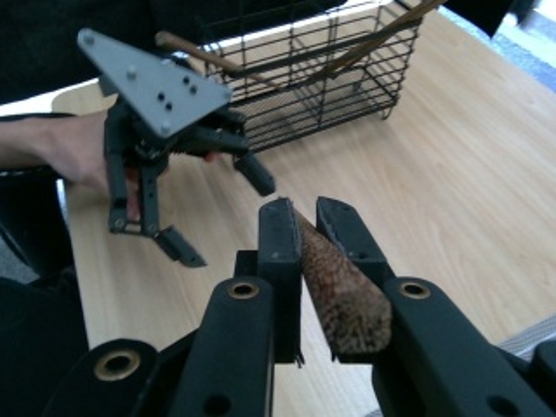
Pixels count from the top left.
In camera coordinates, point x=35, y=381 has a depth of 312 millimeters.
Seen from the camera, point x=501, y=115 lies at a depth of 465 millimeters.
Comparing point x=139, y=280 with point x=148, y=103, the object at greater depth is point x=139, y=280.
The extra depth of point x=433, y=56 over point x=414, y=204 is 149 millimeters.
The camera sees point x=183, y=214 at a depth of 387 millimeters.
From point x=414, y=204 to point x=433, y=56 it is 271 millimeters.
